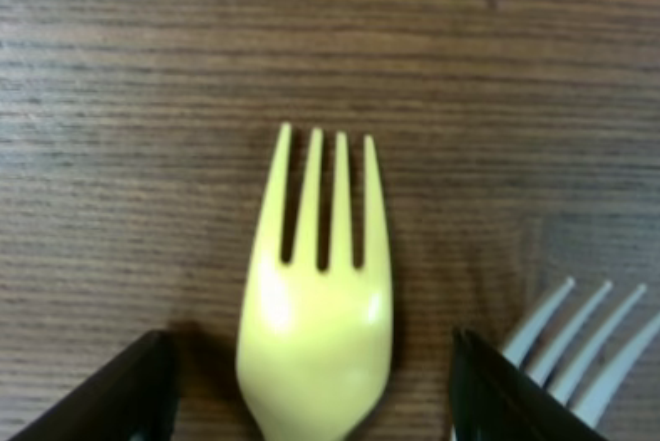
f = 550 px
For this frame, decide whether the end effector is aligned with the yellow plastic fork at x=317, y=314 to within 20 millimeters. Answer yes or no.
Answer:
yes
